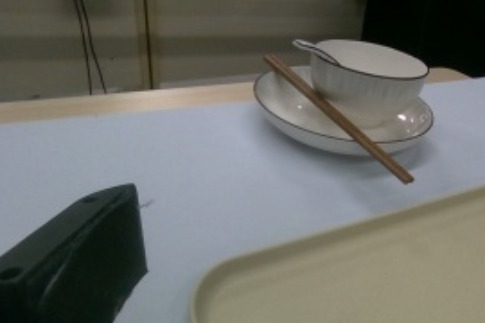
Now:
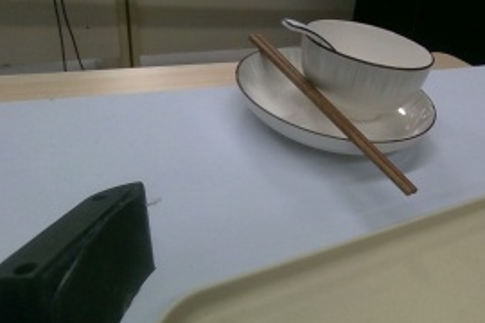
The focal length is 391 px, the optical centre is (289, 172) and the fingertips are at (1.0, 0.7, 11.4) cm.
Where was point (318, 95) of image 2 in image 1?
[326, 105]
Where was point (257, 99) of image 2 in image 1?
[273, 109]
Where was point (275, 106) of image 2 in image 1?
[289, 116]
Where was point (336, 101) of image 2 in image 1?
[343, 109]
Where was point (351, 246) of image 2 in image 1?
[356, 227]
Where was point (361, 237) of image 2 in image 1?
[362, 220]
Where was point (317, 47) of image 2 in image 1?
[324, 63]
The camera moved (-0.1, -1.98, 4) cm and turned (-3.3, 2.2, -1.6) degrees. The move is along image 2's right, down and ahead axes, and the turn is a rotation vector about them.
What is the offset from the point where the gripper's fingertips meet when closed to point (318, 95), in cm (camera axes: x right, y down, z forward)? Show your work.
In image 1: (326, 105)
Lens distortion: small, but there's too little parallax to triangulate reliably
Depth ≈ 31.1 cm
Right of the camera = (x − centre x) × depth ÷ focal length = (318 − 289) × 31.1 ÷ 391 = 2.3 cm
Down from the camera = (y − centre y) × depth ÷ focal length = (95 − 172) × 31.1 ÷ 391 = -6.1 cm
From the fingertips = (right, down, depth) − fingertips = (2.3, -6.1, 31.1) − (1.0, 0.7, 11.4) = (1.3, -6.8, 19.7) cm
Would the fingertips close on that exact spot? no
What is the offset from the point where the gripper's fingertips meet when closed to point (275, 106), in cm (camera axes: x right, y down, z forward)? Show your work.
In image 1: (289, 116)
Lens distortion: small, but there's too little parallax to triangulate reliably
Depth ≈ 34.7 cm
Right of the camera = (x − centre x) × depth ÷ focal length = (275 − 289) × 34.7 ÷ 391 = -1.2 cm
Down from the camera = (y − centre y) × depth ÷ focal length = (106 − 172) × 34.7 ÷ 391 = -5.9 cm
From the fingertips = (right, down, depth) − fingertips = (-1.2, -5.9, 34.7) − (1.0, 0.7, 11.4) = (-2.2, -6.6, 23.3) cm
Would the fingertips close on that exact spot? no
